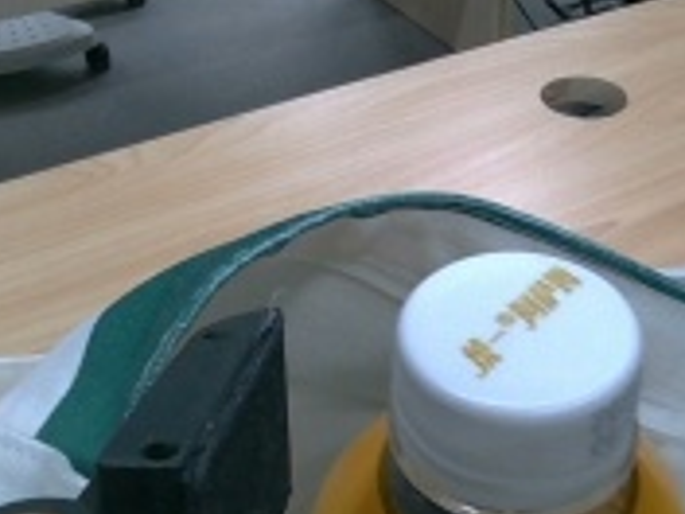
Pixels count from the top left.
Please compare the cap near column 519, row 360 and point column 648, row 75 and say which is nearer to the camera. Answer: the cap near column 519, row 360
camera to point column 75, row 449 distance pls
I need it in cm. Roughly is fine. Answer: Depth: 13 cm.
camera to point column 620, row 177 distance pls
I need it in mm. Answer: Close to 415 mm.
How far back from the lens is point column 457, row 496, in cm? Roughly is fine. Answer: Maybe 10 cm.
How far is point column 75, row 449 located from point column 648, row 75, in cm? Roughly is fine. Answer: Estimated: 45 cm.
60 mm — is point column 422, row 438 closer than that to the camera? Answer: no
